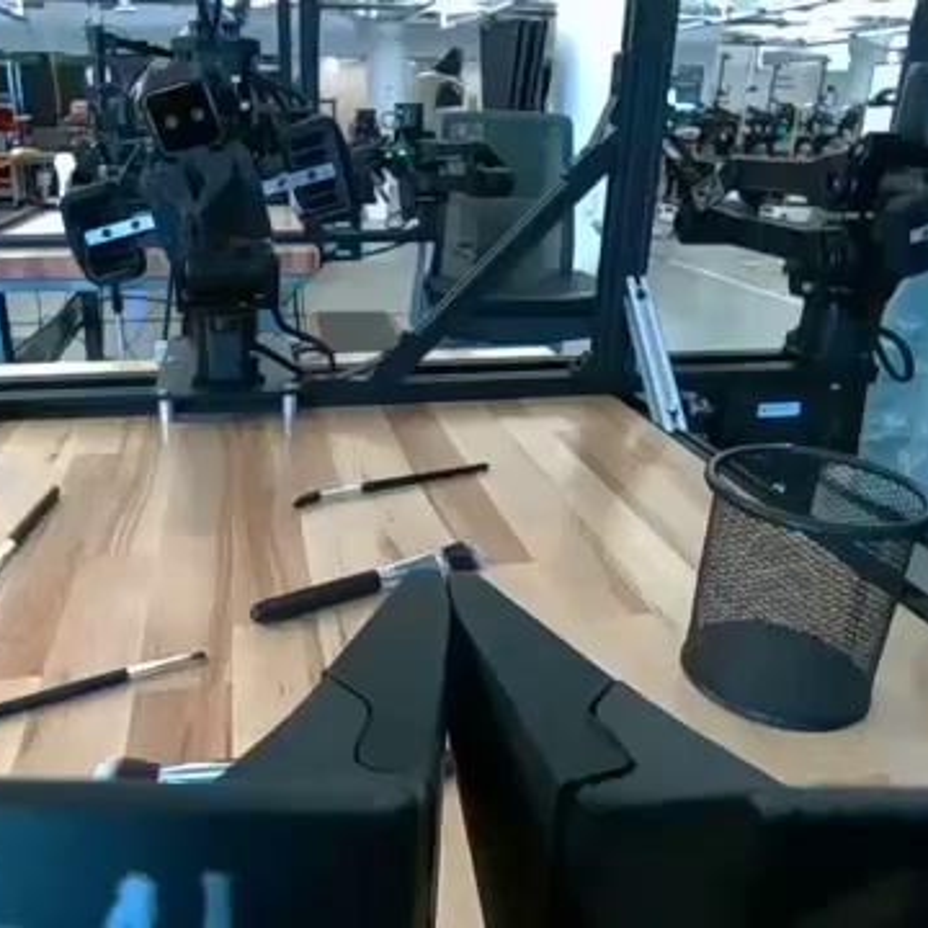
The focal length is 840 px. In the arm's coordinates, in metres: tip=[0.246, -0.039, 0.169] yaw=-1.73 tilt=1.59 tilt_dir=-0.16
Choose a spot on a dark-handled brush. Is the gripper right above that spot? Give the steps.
Dark-handled brush: at (274, 607)
Spot straight below the gripper: below the image
Gap right in the image ≈ -0.065 m
Gap up in the image ≈ 0.287 m
Image right, in the arm's axes = (cos(yaw), sin(yaw)) = (cos(-1.73), sin(-1.73)) = (-0.159, -0.987)
Image up, in the arm's axes = (-sin(yaw), cos(yaw)) = (0.987, -0.159)
Move = gap right × image right + gap up × image up = -0.065 × (-0.159, -0.987) + 0.287 × (0.987, -0.159) = (0.294, 0.019) m
New position = tip + move = (0.246, -0.039) + (0.294, 0.019) = (0.540, -0.020) m
Distance to move = √(0.294² + 0.019²) = 0.295 m
Lined up (within 0.02 m)? 0.295 ≥ 0.02, so no
